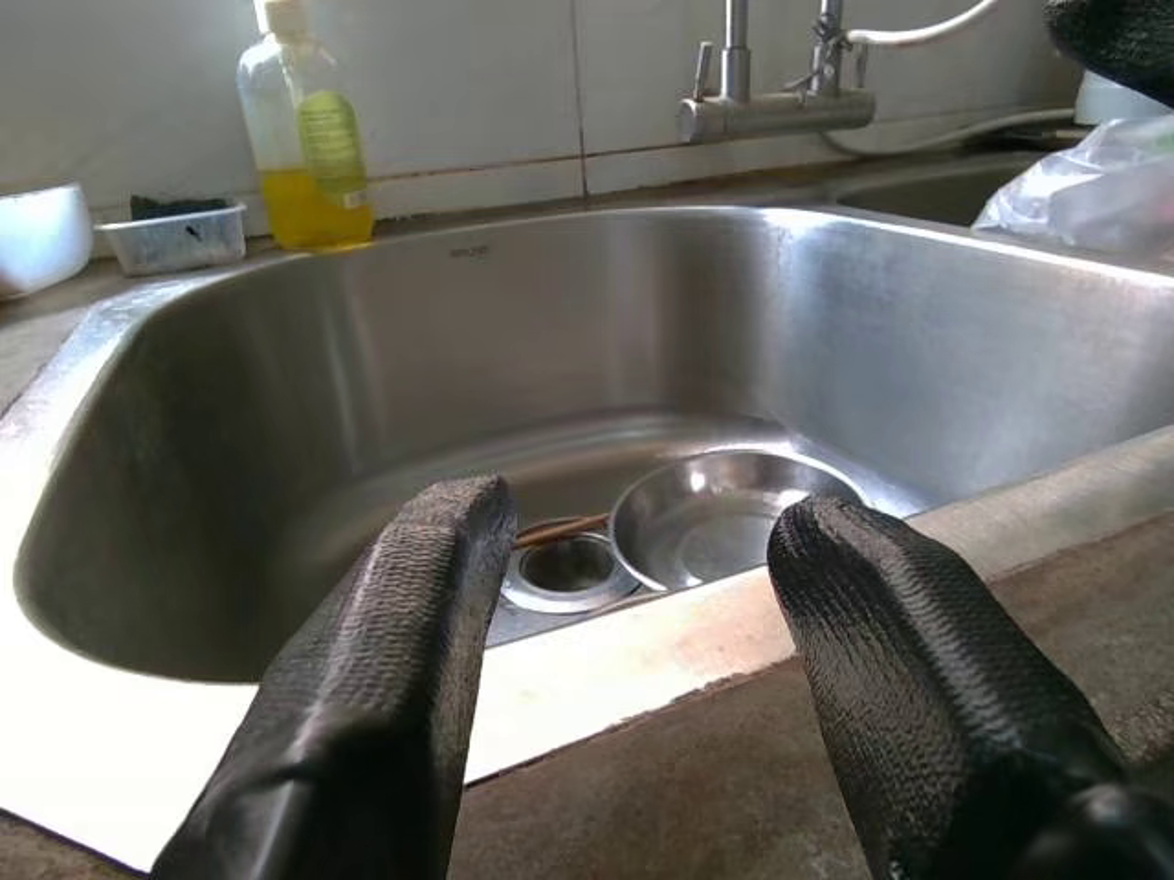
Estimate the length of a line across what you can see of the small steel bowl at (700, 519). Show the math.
Physical size ~ 17.3 cm
Edges: (613, 547), (842, 475)
Apparent size = sqrt((842 - 613)**2 + (547 - 475)**2) = 240 px
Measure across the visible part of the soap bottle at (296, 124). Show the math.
Physical size ~ 6.9 cm
Edges: (250, 135), (352, 111)
Apparent size = sqrt((352 - 250)**2 + (135 - 111)**2) = 105 px
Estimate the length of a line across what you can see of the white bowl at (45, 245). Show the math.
Physical size ~ 5.6 cm
Edges: (45, 189), (45, 286)
Apparent size = 286 - 189 = 97 px
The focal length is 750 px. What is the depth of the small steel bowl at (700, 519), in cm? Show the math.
Depth = focal length * physical size / apparent size = 750 * 17.3 / 240 = 54.1 cm
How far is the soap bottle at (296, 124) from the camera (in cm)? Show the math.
Depth = focal length * physical size / apparent size = 750 * 6.9 / 105 = 49.3 cm
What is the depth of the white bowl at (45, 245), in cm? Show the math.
Depth = focal length * physical size / apparent size = 750 * 5.6 / 97 = 43.3 cm
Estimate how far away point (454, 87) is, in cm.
57.1
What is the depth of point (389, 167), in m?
0.575
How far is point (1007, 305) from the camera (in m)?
0.411
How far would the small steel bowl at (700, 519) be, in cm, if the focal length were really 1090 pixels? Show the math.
Depth = focal length * physical size / apparent size = 1090 * 17.3 / 240 = 78.6 cm
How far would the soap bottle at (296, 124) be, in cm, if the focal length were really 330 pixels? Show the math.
Depth = focal length * physical size / apparent size = 330 * 6.9 / 105 = 21.7 cm
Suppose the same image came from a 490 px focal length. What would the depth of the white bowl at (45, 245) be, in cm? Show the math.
Depth = focal length * physical size / apparent size = 490 * 5.6 / 97 = 28.3 cm
